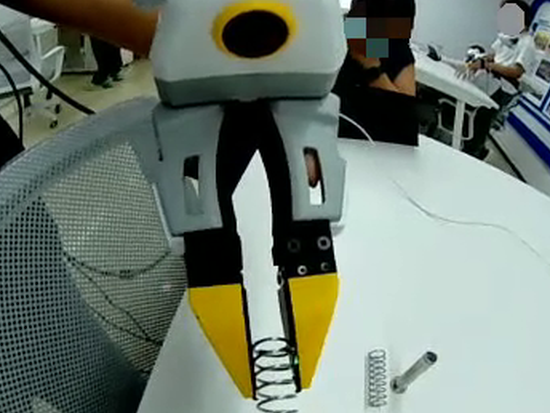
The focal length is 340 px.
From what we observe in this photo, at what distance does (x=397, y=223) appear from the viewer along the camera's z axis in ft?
1.458

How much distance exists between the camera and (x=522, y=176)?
2.934 metres

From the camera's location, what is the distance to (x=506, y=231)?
1.662 feet

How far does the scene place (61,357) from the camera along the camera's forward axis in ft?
0.671

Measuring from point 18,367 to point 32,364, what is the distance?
0.54 inches

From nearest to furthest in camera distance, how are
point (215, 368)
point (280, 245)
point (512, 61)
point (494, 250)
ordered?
point (280, 245), point (215, 368), point (494, 250), point (512, 61)

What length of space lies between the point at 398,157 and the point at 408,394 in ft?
1.555

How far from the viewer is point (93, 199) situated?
0.247m

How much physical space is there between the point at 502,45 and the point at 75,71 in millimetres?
3916

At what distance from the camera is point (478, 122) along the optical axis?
2.208 meters

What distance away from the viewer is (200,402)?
0.216 m

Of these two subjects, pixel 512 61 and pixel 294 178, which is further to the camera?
pixel 512 61

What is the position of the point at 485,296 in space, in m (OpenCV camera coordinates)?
(0.271, 0.104, 0.362)

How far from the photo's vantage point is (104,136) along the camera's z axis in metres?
0.247

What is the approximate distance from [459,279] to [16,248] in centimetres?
46.3

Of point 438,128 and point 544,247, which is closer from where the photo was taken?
point 544,247

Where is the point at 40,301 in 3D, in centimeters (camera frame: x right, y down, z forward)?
(-17.2, 5.8, 19.5)

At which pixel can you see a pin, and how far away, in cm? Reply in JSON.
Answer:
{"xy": [414, 370], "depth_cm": 22.6}
